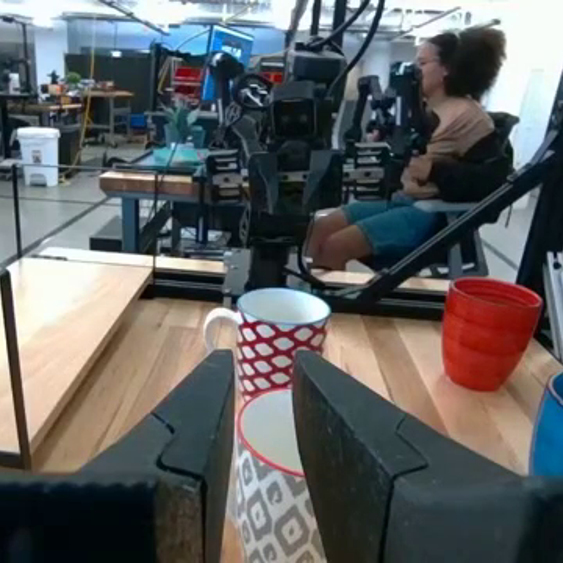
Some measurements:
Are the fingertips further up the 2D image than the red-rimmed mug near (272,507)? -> Yes.
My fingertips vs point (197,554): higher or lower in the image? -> Higher.
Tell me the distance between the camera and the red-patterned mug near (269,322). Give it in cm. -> 43.1cm.
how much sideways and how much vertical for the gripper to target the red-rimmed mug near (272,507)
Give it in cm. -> Right: 1.7cm, down: 15.1cm.
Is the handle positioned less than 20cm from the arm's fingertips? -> No.
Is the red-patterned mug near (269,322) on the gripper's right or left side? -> Right.
